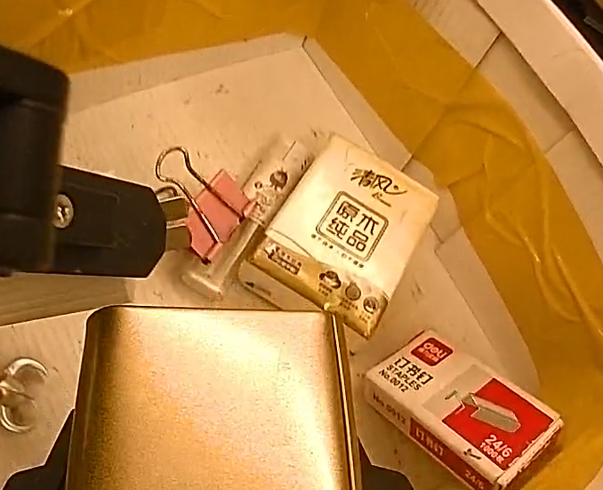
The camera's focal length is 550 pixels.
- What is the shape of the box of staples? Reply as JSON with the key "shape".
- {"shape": "rectangular"}
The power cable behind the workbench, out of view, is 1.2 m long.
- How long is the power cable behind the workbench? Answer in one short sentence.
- The power cable is 1.2 m long.
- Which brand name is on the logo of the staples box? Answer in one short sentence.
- The brand name on the logo is deli.
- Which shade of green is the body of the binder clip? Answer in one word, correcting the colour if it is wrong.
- Pink
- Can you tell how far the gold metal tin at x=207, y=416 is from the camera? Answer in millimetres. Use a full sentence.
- The image puts the gold metal tin at x=207, y=416 at a depth of 79 millimeters.
